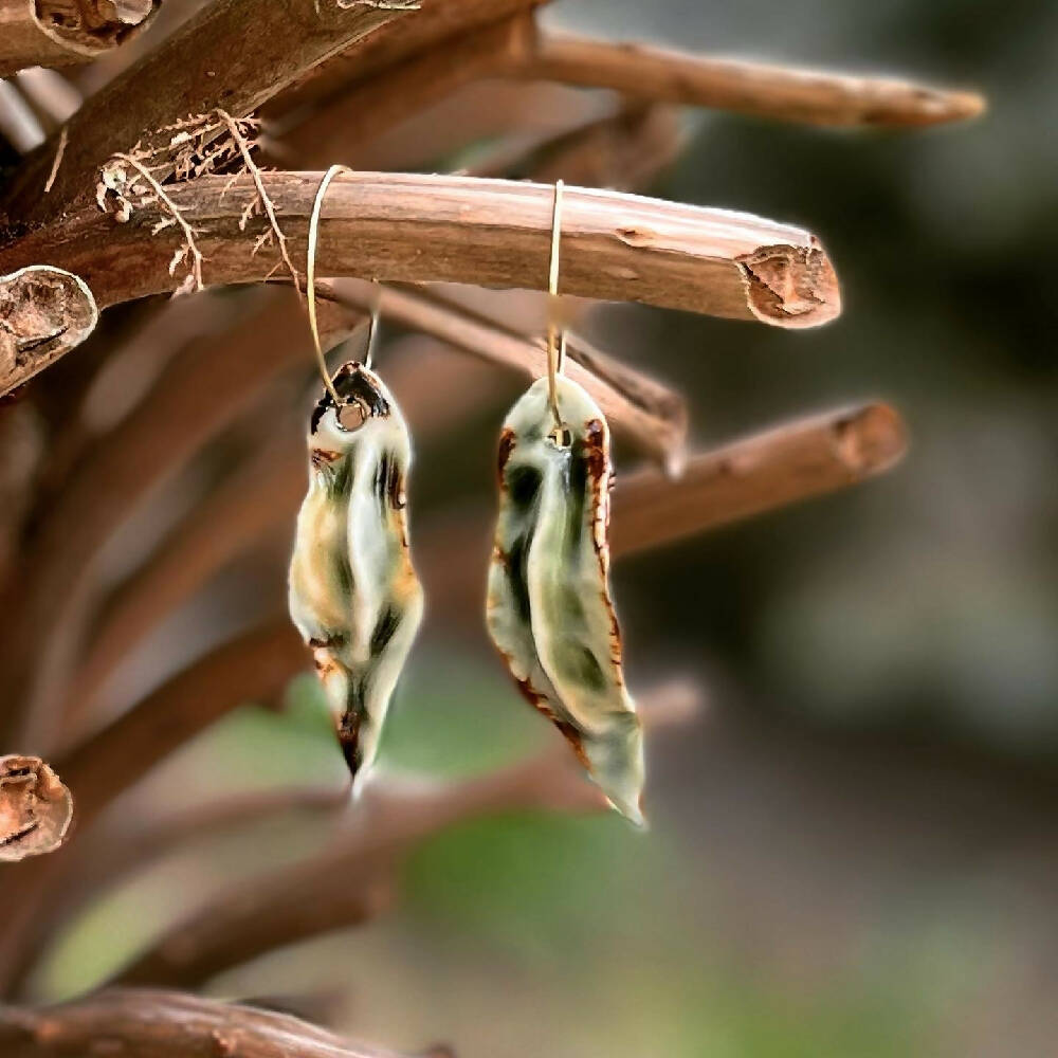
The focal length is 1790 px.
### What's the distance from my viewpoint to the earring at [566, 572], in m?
0.155 m

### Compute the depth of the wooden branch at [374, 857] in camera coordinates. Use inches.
9.9 in

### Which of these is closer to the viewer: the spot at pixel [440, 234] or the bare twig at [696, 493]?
the spot at pixel [440, 234]

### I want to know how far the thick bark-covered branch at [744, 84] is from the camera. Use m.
0.225 m

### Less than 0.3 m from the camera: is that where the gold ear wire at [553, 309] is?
yes

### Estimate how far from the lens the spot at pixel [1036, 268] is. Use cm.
31.6 cm

